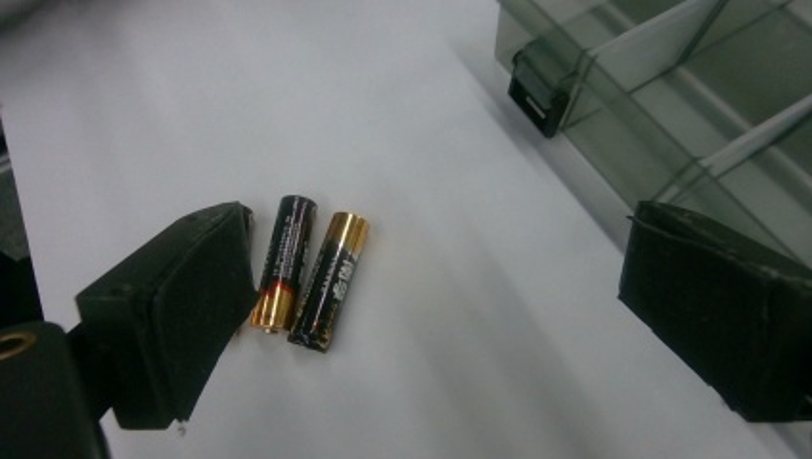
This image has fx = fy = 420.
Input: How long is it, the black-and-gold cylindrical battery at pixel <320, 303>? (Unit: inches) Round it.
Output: 2 in
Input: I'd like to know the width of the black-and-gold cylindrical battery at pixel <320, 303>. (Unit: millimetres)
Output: 13 mm
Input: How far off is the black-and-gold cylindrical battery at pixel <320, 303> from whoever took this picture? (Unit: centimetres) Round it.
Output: 14 cm
